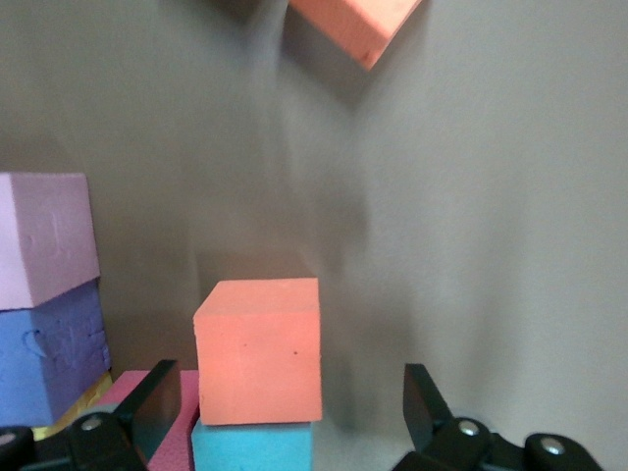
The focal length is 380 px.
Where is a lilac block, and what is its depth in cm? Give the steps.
Pixel: (44, 236)
Edge pixels: (50, 174), (50, 299)
Apparent size = 299 - 174 = 125 px
Real size ≈ 6.4 cm
Depth = focal length * real size / apparent size = 380 * 6.4 / 125 = 19.5 cm
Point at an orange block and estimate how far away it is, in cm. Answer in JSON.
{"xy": [261, 347], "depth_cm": 18.1}
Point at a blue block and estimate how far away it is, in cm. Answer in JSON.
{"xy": [48, 354], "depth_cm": 19.0}
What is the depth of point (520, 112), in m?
0.22
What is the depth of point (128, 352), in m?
0.24
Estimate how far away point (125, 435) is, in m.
0.10
